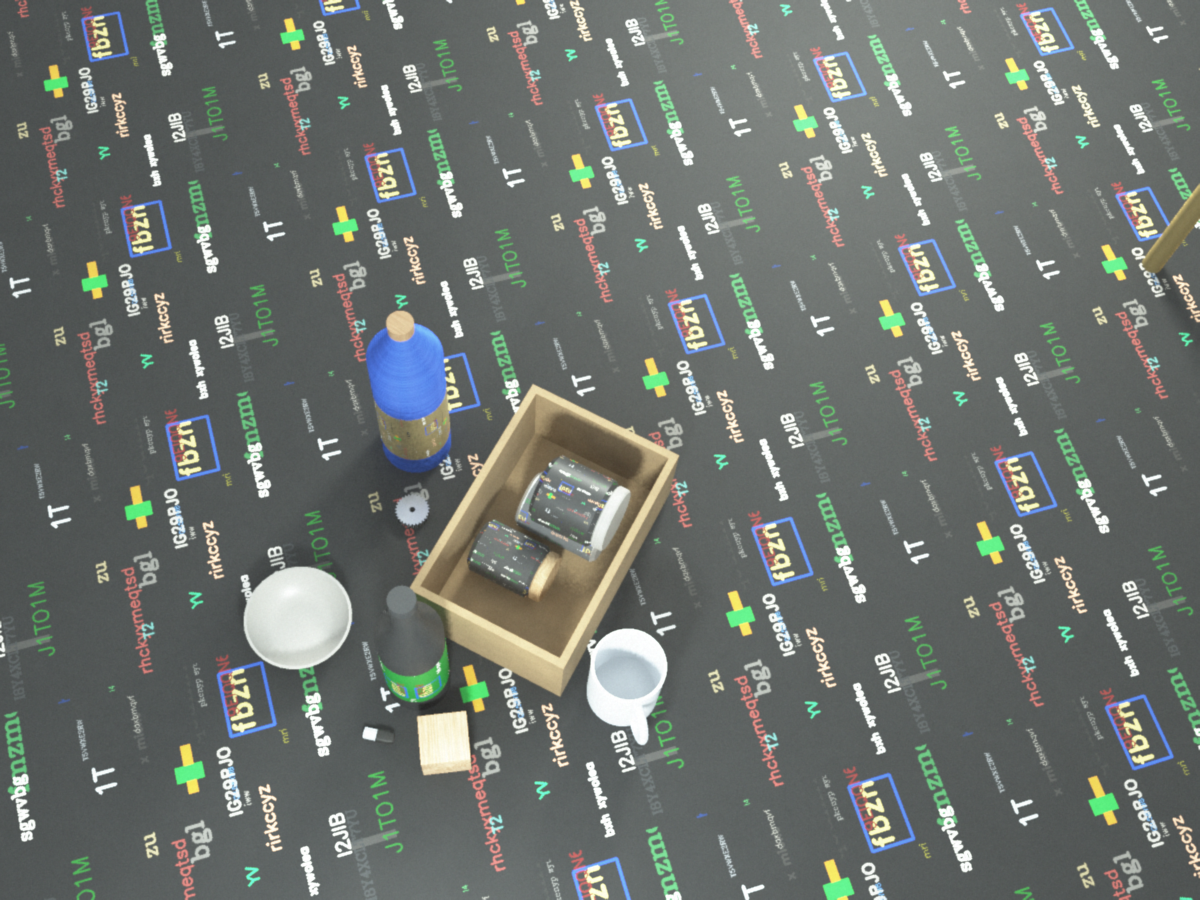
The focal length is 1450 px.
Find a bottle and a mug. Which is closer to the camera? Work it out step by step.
Bottle: pixel (412, 651), depth ≈ 154.2 cm
Mug: pixel (626, 678), depth ≈ 175.4 cm
Comparison: 154.2 < 175.4
Closer: bottle
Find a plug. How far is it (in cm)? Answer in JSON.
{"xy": [379, 735], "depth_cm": 169.9}
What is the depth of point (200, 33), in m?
2.121
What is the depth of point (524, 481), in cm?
185.4
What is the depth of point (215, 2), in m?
2.146
